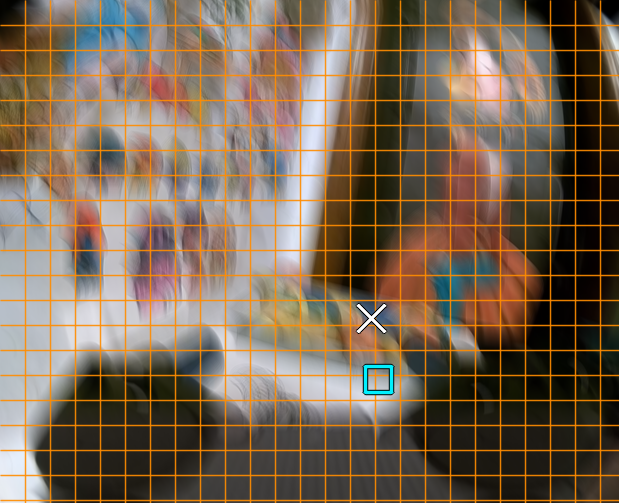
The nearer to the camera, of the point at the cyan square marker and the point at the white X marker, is the point at the cyan square marker.
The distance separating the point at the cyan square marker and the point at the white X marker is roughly 0.229 m.
